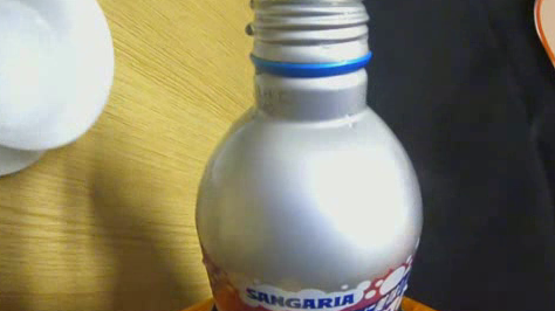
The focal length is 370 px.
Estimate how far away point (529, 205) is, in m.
0.360
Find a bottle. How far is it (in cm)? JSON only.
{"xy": [308, 194], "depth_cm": 7.7}
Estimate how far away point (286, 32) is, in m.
0.074
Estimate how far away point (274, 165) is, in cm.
7.9
